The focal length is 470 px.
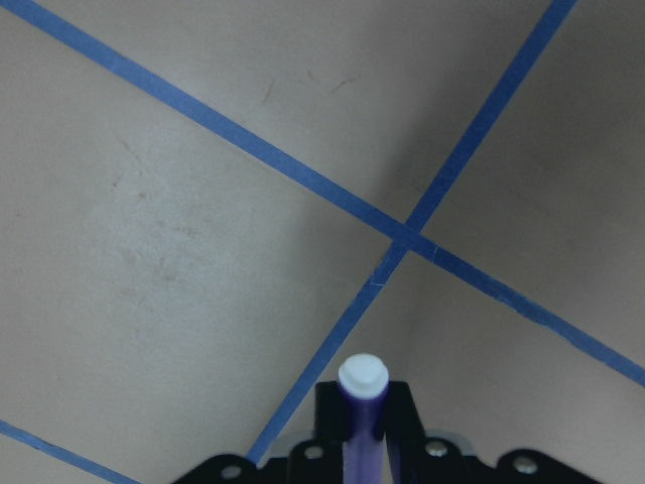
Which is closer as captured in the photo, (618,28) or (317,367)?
(618,28)

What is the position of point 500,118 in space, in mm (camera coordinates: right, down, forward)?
(88, -63, 236)

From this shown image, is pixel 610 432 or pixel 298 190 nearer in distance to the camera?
pixel 298 190

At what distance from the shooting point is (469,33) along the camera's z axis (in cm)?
22.3

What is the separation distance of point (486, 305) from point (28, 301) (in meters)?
0.264

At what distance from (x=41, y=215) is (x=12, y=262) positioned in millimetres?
35

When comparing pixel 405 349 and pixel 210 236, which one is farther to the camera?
pixel 405 349

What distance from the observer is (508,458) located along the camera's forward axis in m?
0.106

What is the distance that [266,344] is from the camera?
0.912ft

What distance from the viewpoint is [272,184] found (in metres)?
0.247

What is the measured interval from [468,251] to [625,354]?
12.0cm

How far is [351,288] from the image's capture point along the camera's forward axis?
0.874ft

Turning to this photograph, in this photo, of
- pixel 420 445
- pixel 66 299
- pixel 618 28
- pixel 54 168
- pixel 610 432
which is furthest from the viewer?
pixel 610 432

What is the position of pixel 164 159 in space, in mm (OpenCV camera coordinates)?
(-83, -44, 243)

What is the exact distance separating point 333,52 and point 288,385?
19.1 centimetres

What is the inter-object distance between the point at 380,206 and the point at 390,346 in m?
0.086

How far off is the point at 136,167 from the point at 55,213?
53 mm

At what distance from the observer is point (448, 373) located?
0.284 m

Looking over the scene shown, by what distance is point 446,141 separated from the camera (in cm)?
24.0

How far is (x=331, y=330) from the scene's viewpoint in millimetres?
275

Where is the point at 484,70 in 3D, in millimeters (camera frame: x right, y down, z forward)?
(78, -85, 228)

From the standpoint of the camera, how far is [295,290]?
0.876 ft

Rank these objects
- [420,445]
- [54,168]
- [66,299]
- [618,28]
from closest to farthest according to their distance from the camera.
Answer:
[420,445], [618,28], [54,168], [66,299]
